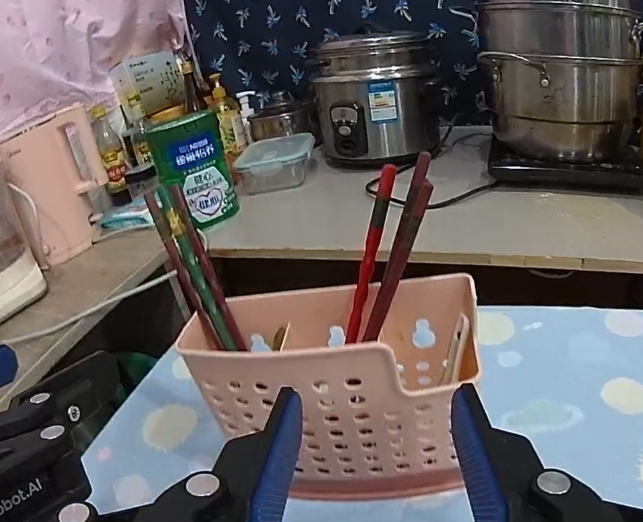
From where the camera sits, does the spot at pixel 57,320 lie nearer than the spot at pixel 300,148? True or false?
true

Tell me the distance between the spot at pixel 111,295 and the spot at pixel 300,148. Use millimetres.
453

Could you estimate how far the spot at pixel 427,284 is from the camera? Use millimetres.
280

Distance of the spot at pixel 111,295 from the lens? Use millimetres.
540

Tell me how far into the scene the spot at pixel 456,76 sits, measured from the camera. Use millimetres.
972

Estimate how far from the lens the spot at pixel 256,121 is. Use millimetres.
1047

